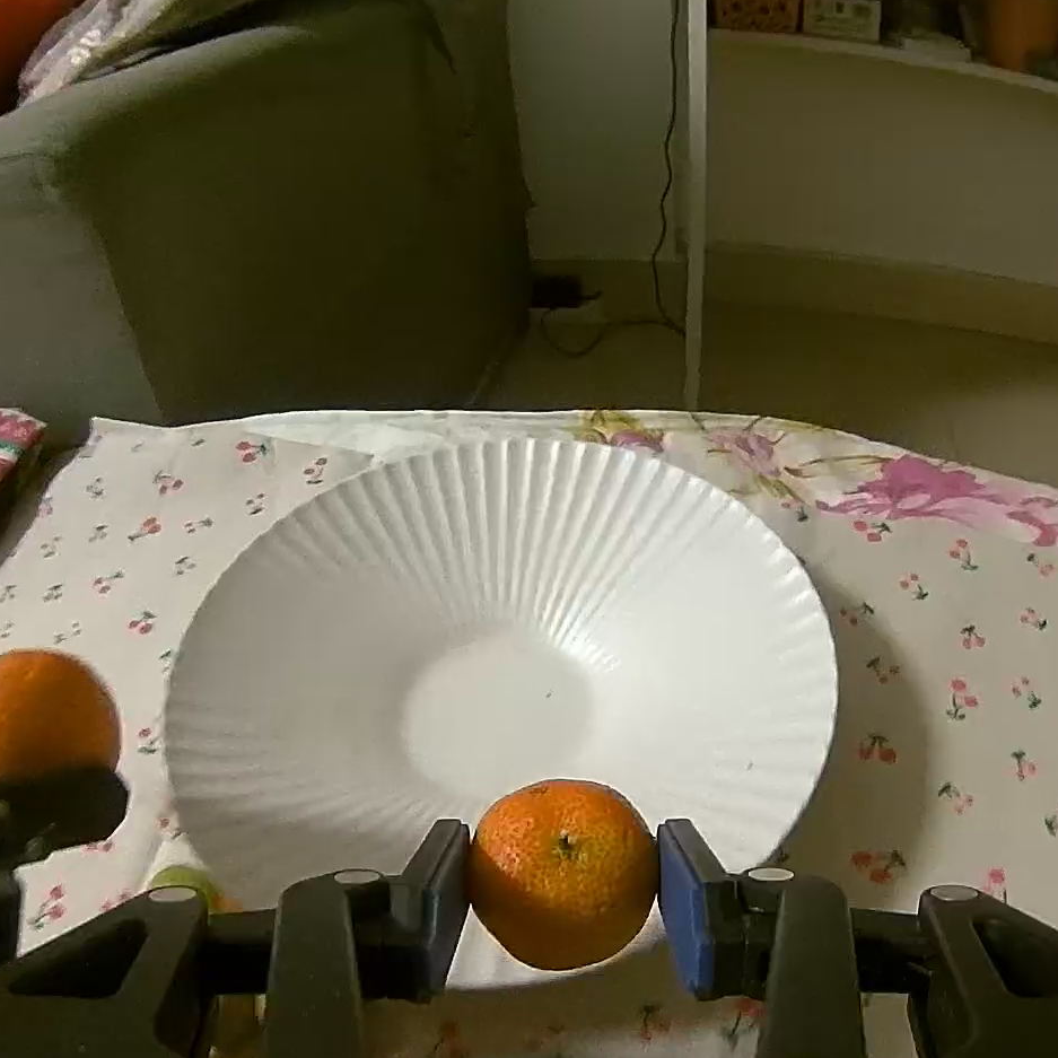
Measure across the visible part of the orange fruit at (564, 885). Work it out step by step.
Physical span ≈ 3.2 cm
Endpoints: (539, 782), (584, 964)
Span in pixels = √((584 − 539)² + (964 − 782)²) = 187 px
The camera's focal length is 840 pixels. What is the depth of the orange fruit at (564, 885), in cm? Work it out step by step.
Distance from the camera = focal length × physical span / span in pixels = 840 × 3.2 / 187 = 14.4 cm
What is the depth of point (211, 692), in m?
0.260
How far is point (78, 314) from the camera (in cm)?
36.9
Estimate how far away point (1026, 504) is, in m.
0.353
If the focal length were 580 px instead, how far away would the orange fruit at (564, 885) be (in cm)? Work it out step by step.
Distance from the camera = focal length × physical span / span in pixels = 580 × 3.2 / 187 = 9.9 cm
